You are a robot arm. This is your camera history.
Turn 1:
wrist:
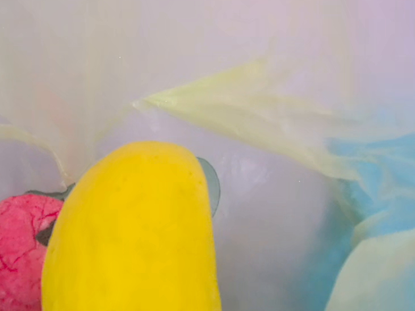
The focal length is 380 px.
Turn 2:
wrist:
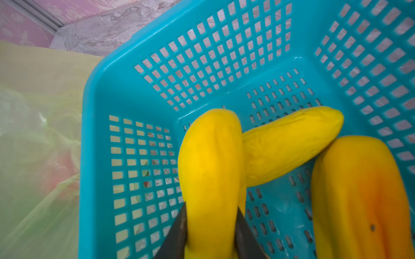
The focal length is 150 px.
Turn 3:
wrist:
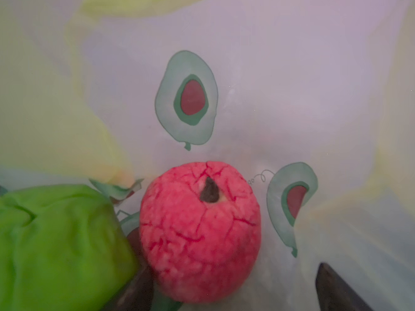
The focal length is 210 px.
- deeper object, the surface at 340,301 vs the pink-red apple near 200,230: pink-red apple near 200,230
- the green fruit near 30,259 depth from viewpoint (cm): 8
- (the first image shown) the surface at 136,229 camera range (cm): 8
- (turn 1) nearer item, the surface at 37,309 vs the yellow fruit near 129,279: yellow fruit near 129,279
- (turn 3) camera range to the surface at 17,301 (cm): 7
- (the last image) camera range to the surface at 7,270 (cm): 8
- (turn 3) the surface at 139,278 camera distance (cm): 9
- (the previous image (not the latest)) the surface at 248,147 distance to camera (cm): 13
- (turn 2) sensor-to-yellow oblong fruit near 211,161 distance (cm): 8
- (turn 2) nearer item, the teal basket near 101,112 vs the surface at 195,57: teal basket near 101,112
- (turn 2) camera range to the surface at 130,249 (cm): 11
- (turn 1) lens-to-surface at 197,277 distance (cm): 8
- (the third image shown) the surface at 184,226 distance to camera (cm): 9
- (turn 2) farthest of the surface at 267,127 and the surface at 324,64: surface at 324,64
